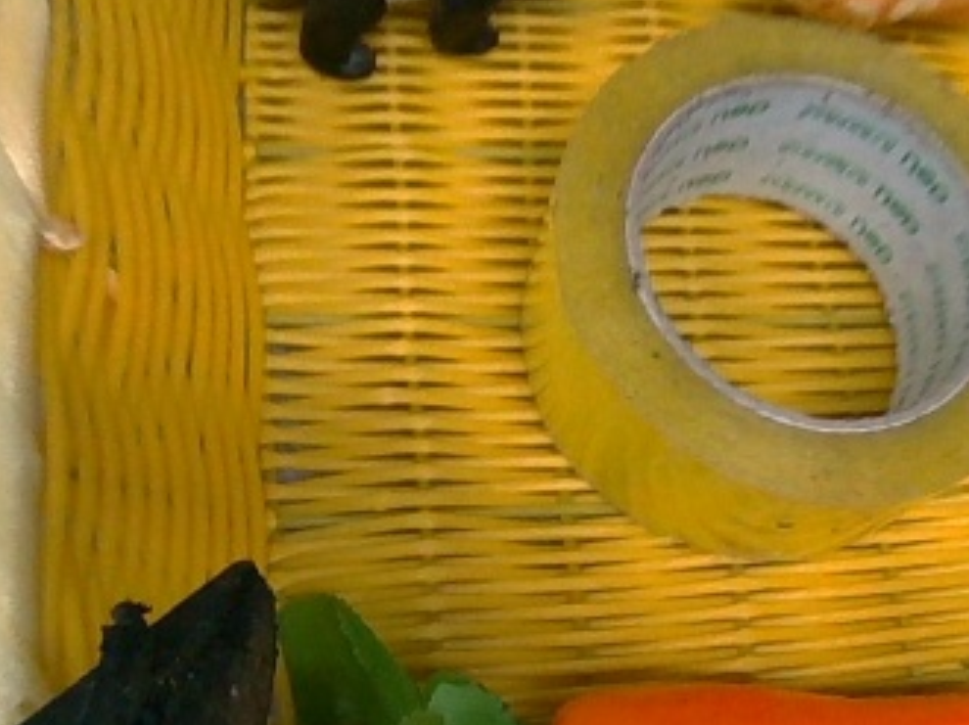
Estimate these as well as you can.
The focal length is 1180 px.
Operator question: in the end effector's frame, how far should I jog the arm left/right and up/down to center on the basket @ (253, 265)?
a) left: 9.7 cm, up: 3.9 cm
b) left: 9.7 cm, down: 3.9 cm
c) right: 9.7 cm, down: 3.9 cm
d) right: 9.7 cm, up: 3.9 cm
b
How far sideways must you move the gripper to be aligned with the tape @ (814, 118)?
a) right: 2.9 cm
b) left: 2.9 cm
a
